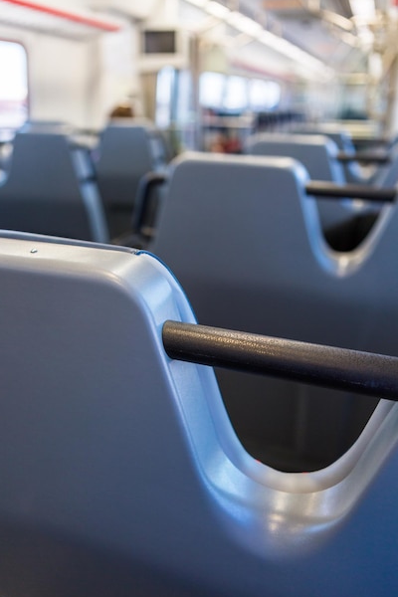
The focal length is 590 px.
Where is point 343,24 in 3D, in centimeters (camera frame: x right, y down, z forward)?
(174, -330, 709)

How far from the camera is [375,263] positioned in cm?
138

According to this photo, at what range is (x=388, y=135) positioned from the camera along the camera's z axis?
212 inches

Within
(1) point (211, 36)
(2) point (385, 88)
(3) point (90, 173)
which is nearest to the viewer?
(3) point (90, 173)

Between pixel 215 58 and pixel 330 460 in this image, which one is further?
pixel 215 58

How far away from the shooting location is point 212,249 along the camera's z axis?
1452 mm

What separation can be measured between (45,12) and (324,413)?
7.60 feet

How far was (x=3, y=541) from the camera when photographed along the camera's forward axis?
759mm

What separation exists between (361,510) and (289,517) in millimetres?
98

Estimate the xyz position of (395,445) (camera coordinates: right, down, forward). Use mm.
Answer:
(188, 140, 560)

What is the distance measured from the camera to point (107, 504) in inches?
26.7

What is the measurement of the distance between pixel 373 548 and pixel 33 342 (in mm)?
416

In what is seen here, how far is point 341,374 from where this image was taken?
569 mm

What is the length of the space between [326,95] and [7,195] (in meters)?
17.6

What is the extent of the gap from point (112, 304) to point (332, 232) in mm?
1833

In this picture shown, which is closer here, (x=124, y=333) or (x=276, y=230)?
(x=124, y=333)

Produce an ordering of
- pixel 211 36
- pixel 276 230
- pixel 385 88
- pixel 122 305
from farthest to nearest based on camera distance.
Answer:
pixel 211 36 → pixel 385 88 → pixel 276 230 → pixel 122 305

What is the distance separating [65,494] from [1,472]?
83 mm

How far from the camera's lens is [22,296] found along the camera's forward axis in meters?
0.60

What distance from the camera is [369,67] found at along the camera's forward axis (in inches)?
290

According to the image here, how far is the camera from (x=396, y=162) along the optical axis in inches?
95.8

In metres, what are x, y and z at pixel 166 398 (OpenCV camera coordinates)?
(-0.03, 0.10, 0.61)
